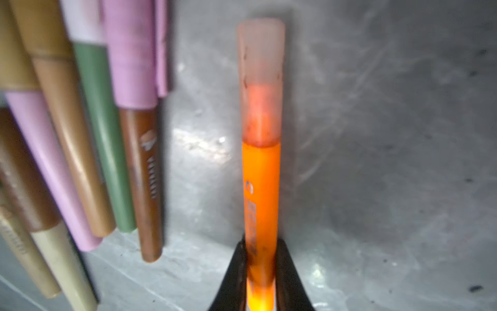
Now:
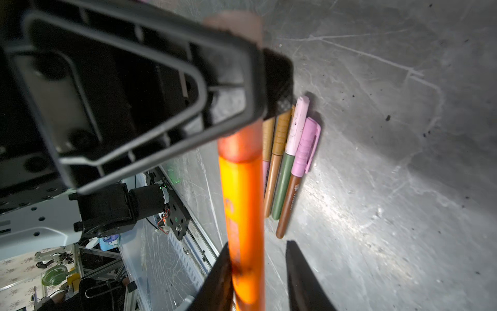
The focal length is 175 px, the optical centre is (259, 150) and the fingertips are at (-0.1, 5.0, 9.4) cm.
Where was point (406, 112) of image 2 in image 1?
out of view
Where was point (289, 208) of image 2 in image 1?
[149, 198]
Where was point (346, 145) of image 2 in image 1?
out of view
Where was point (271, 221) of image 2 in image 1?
[123, 234]
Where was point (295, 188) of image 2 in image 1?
[145, 145]
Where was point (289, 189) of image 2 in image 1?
[129, 151]
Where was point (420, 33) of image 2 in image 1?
out of view
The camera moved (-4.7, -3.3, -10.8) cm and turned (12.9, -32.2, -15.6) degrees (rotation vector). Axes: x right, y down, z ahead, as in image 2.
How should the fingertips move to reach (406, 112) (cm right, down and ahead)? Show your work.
In image 1: out of view, so can't triangulate
Estimated depth ≈ 13.3 cm
Right of the camera ≈ 11.2 cm
Down from the camera ≈ -2.7 cm
From the fingertips = (right, down, depth) − fingertips = (11.2, -2.7, 13.3) − (-0.1, 5.0, 9.4) = (11.3, -7.7, 3.9) cm
Is that point where the fingertips would close? no
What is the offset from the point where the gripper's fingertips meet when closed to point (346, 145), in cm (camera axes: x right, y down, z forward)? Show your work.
In image 1: out of view, so can't triangulate
Estimated depth ≈ 16.2 cm
Right of the camera = (x − centre x) × depth ÷ focal length = (346 − 259) × 16.2 ÷ 175 = 8.1 cm
Down from the camera = (y − centre y) × depth ÷ focal length = (145 − 150) × 16.2 ÷ 175 = -0.5 cm
From the fingertips = (right, down, depth) − fingertips = (8.1, -0.5, 16.2) − (-0.1, 5.0, 9.4) = (8.2, -5.5, 6.8) cm
Is that point where the fingertips would close? no
